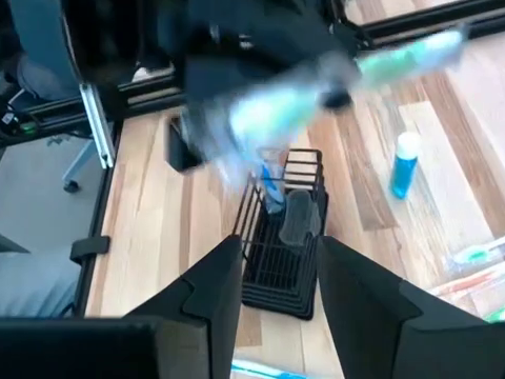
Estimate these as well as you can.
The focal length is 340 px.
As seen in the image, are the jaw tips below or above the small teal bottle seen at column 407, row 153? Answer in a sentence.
The jaw tips appear below the small teal bottle seen at column 407, row 153 in the image.
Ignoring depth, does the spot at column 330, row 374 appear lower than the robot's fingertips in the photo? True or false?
True.
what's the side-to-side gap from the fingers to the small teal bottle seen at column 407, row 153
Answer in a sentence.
Lining my fingers up with the small teal bottle seen at column 407, row 153 takes a sideways move of 15.5 cm to the right.
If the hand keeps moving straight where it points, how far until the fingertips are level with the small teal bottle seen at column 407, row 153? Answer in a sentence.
The gripper's remaining advance to be level with the small teal bottle seen at column 407, row 153 is 24.9 cm.
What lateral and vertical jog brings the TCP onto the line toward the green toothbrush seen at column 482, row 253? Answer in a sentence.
In the wrist camera view, aligning the jaws with the green toothbrush seen at column 482, row 253 takes a move of 23.7 cm to the right and 13.1 cm down.
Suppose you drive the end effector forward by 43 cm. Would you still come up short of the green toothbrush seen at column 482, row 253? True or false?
false
